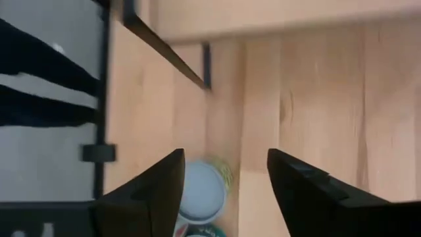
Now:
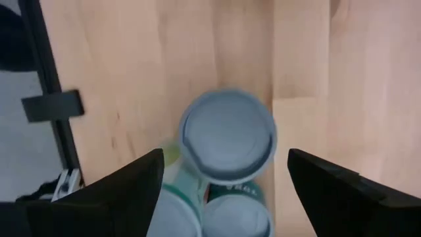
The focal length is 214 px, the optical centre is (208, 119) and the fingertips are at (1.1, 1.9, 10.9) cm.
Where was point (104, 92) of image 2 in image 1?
[132, 148]
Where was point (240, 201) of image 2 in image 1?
out of view
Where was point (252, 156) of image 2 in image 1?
[213, 207]
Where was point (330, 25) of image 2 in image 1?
[280, 127]
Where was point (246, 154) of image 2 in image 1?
[209, 205]
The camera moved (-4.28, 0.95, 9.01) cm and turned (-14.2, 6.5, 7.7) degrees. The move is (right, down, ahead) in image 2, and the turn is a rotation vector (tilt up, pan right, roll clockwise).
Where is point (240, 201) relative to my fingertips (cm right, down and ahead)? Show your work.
In image 1: out of view, so can't triangulate
Depth ≈ 17.6 cm
Right of the camera = (x − centre x) × depth / focal length = (240 − 208) × 17.6 / 214 = 2.6 cm
Down from the camera = (y − centre y) × depth / focal length = (201 − 119) × 17.6 / 214 = 6.7 cm
Offset = (right, down, depth) − fingertips = (2.6, 6.7, 17.6) − (1.1, 1.9, 10.9) = (1.5, 4.8, 6.7) cm
Would closing now pinch that exact spot? no
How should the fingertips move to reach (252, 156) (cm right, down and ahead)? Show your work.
In image 1: (213, 207)
Lens distortion: small
Corrected for the turn = (213, 207) rotated by (14.2, -6.5, -7.7) degrees = (197, 150)
Shift in x = 197 − 252 = -55 px
Pixels from centre = 197 − 208 = -11 px
Depth = (focal length × move right − pixels from centre × move ahead) / shift = (214 × (-4.28) − (-11) × 9.01) / (-55) = (-915.92 − (-99.11)) / (-55) = -816.81 / (-55) = 14.9 cm
Right of the camera = (x − centre x) × depth / focal length = (252 − 208) × 14.9 / 214 = 3.1 cm
Down from the camera = (y − centre y) × depth / focal length = (156 − 119) × 14.9 / 214 = 2.6 cm
Offset = (right, down, depth) − fingertips = (3.1, 2.6, 14.9) − (1.1, 1.9, 10.9) = (2.0, 0.7, 4.0) cm
Would closing now pinch that exact spot? no
